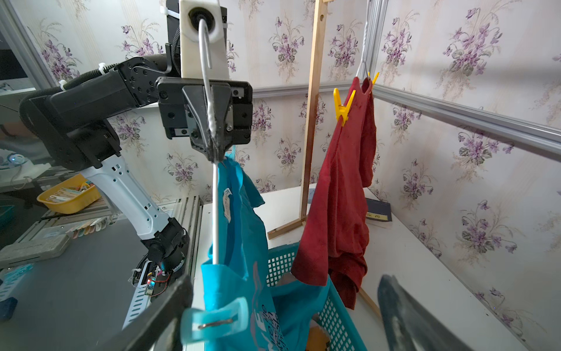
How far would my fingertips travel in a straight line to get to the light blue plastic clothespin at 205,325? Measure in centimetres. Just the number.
3.8
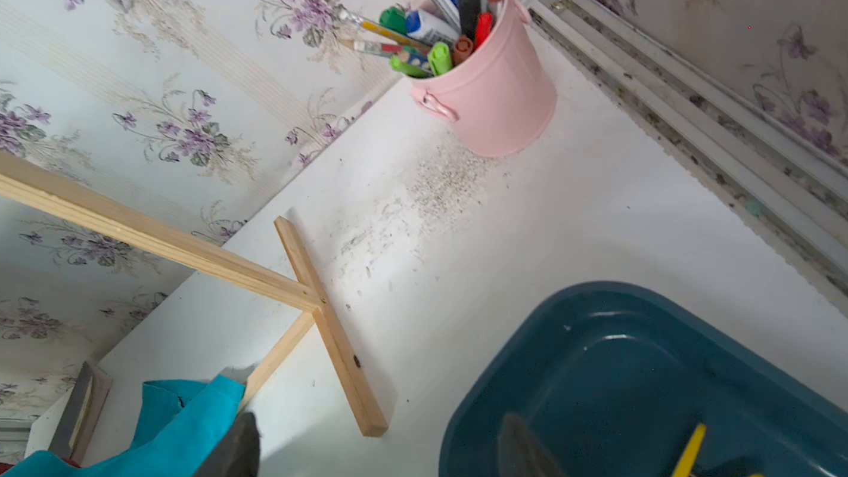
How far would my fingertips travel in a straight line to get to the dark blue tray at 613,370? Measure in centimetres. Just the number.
21.9
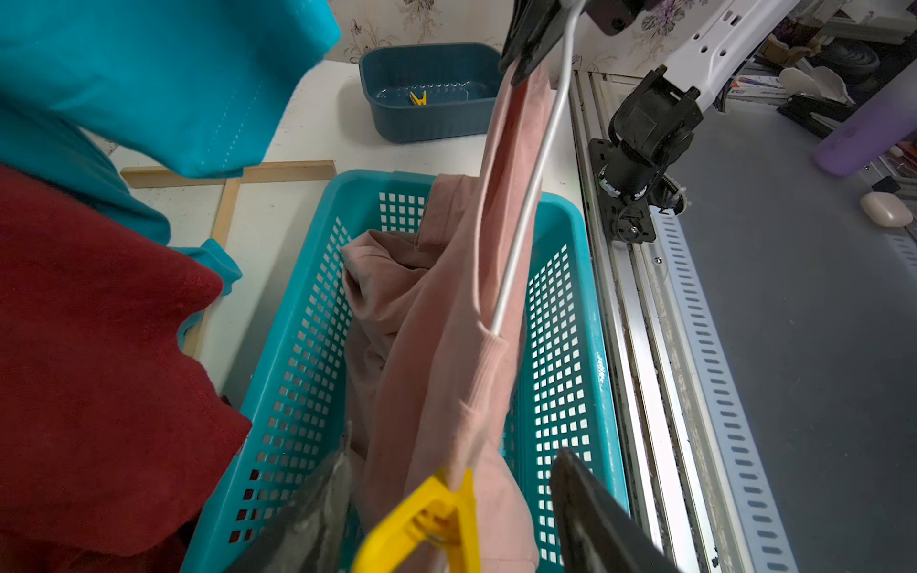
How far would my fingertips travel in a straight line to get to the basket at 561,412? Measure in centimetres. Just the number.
21.2
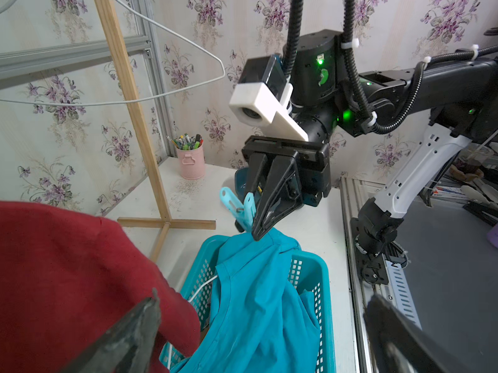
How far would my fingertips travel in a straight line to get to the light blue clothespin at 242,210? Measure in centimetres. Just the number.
11.8
